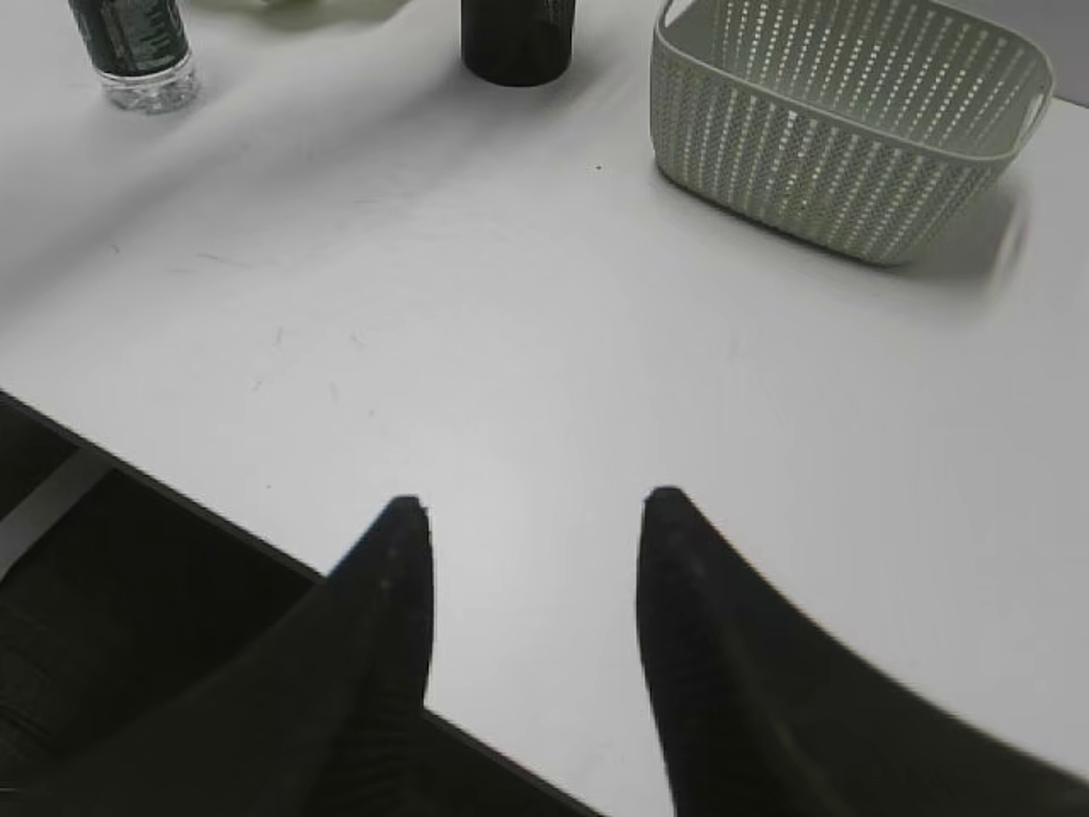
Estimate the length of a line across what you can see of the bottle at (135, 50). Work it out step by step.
Physical size ≈ 5.6 cm
Opposite edges: (92, 64), (185, 36)
Size in the image = √((185 − 92)² + (64 − 36)²) = 97 px
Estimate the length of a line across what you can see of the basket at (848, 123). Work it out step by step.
Physical size ≈ 18.8 cm
Opposite edges: (655, 40), (1003, 170)
Size in the image = √((1003 − 655)² + (170 − 40)²) = 371 px
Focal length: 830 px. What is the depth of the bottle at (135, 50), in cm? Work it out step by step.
Distance = focal length × physical size / size in the image = 830 × 5.6 / 97 = 47.9 cm
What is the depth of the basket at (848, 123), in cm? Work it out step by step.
Distance = focal length × physical size / size in the image = 830 × 18.8 / 371 = 42.1 cm
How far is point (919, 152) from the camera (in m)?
0.41
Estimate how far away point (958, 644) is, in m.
0.35
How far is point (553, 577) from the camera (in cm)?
35.6
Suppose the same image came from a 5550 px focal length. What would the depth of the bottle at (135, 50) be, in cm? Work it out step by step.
Distance = focal length × physical size / size in the image = 5550 × 5.6 / 97 = 320.4 cm
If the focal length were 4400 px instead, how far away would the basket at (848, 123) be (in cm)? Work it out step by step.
Distance = focal length × physical size / size in the image = 4400 × 18.8 / 371 = 223.0 cm
